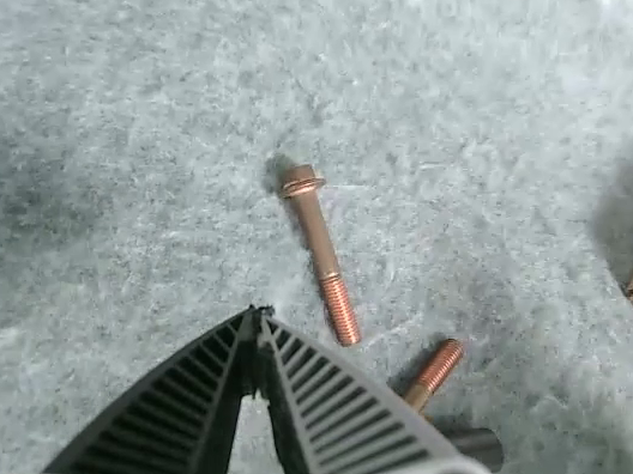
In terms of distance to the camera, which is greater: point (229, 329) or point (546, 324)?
For point (229, 329) versus point (546, 324), the deeper object is point (546, 324).
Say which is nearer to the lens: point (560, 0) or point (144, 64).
Weighing point (560, 0) against point (144, 64) for camera distance, the nearer is point (144, 64).
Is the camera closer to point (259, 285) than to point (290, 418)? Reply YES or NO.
NO
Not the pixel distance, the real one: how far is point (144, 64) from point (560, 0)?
The straight-line distance between point (144, 64) and point (560, 0) is 10.2 inches.
